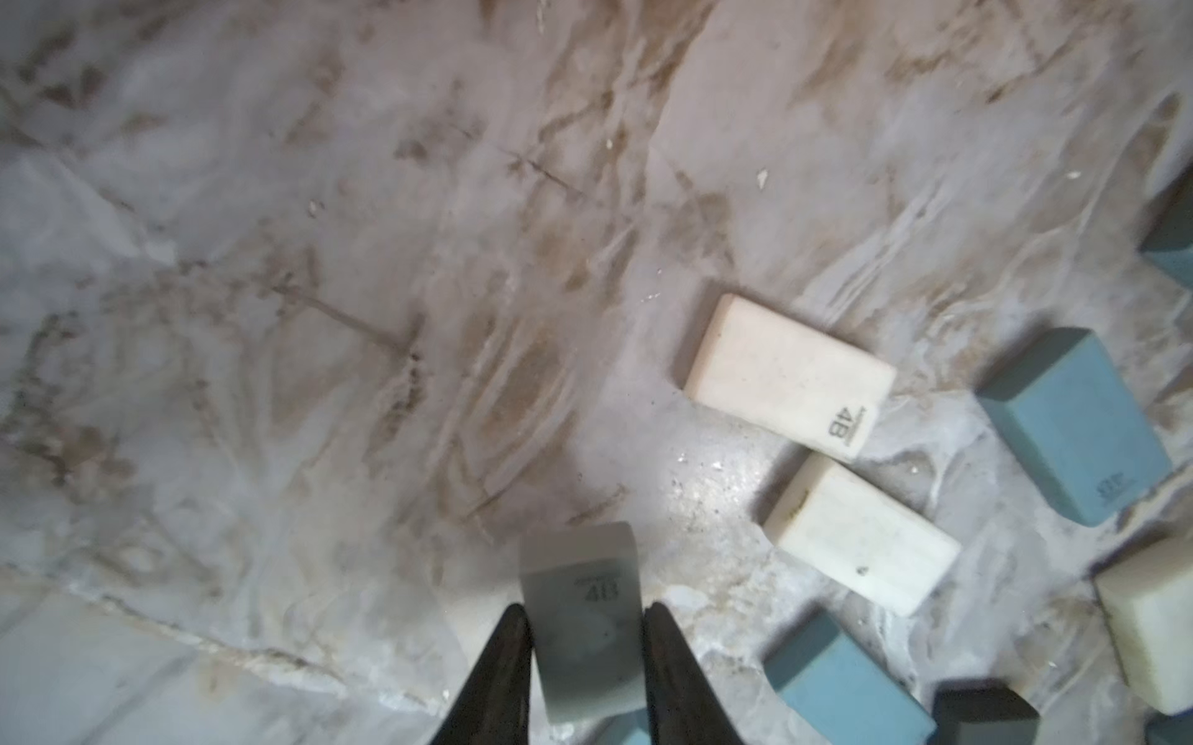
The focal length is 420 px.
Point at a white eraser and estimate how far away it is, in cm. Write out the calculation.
Location: (772, 374)
Edges: (701, 342), (877, 416)
Size in the image = √((877 - 701)² + (416 - 342)²) = 191 px
Actual size ≈ 4.4 cm
Depth = focal length · actual size / size in the image = 420 · 4.4 / 191 = 9.7 cm
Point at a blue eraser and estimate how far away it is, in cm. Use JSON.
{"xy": [1058, 401], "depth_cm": 9.9}
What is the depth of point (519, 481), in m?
0.109
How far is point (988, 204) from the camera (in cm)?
9.9
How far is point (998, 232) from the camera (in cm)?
10.0
